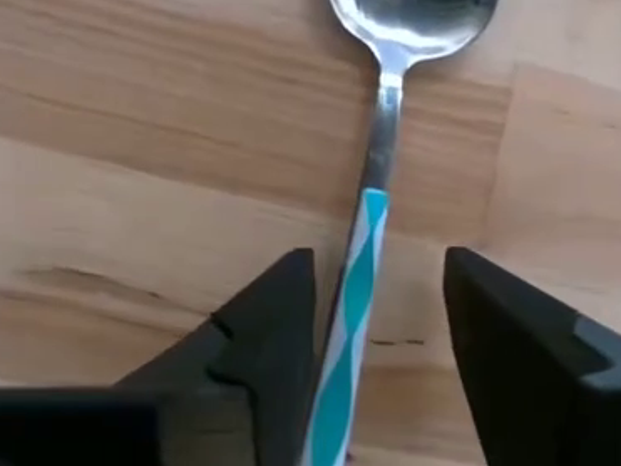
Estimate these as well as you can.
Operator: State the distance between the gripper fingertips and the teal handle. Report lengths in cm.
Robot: 1.6cm
